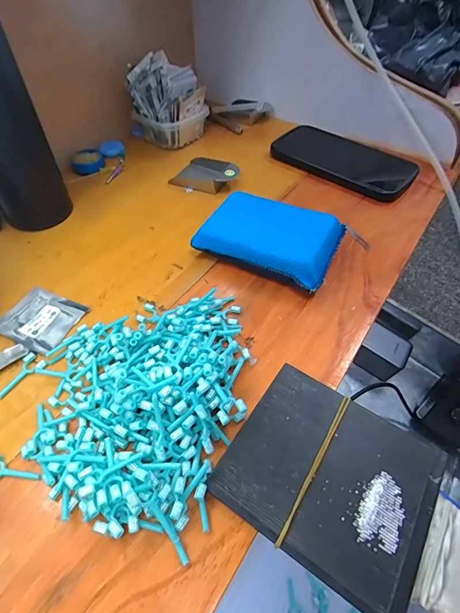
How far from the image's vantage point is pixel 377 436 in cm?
20.9

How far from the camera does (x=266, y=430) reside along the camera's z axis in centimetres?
21.0

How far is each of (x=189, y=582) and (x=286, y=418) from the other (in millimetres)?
97

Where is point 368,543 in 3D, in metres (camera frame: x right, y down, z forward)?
(0.070, 0.120, 0.175)

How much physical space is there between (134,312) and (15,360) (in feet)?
0.291

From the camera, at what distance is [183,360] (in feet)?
0.721

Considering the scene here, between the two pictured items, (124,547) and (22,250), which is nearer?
(124,547)

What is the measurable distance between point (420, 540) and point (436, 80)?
55.9cm

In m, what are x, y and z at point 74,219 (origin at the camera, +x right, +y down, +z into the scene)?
(-0.159, -0.089, 0.353)

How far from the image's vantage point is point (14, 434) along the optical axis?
0.704ft

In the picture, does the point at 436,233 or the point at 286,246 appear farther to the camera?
the point at 436,233

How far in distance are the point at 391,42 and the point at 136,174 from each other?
45.7cm

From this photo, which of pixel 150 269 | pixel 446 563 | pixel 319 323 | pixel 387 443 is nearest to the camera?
pixel 446 563

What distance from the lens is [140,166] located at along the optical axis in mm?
416

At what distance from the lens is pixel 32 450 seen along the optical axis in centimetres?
20.3

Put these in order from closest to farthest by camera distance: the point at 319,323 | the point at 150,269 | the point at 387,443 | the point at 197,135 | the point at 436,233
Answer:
1. the point at 387,443
2. the point at 319,323
3. the point at 150,269
4. the point at 197,135
5. the point at 436,233

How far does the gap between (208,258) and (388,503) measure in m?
0.221

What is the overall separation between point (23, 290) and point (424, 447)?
31.6 centimetres

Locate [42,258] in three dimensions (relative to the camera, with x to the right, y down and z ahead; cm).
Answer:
(-17.0, -4.3, 31.5)

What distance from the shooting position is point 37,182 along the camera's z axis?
320 mm

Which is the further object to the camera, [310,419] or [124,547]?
[310,419]

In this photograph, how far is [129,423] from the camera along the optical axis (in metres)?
0.201

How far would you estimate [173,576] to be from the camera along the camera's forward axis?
0.169 meters
